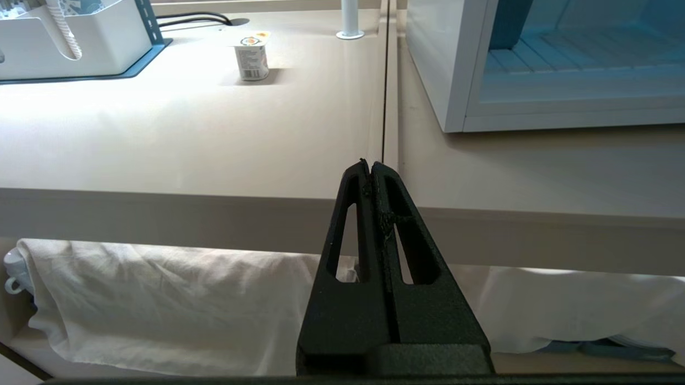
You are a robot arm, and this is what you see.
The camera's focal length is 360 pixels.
| farther item, the spot at pixel <514, 224> vs the spot at pixel <218, 71> | spot at pixel <218, 71> |
| camera range to the spot at pixel <662, 250> (meters) | 0.357 |
| sensor-to-spot at pixel <127, 29> distance (meters) | 0.643 |
| camera range to the spot at pixel <180, 217> (meters) | 0.408 |
| depth to the spot at pixel <9, 349> (meters) | 0.799 |
| range to the spot at pixel <320, 100> (meters) | 0.523 |
| the spot at pixel <662, 250> → the spot at pixel <320, 100> length (meters) | 0.431 |
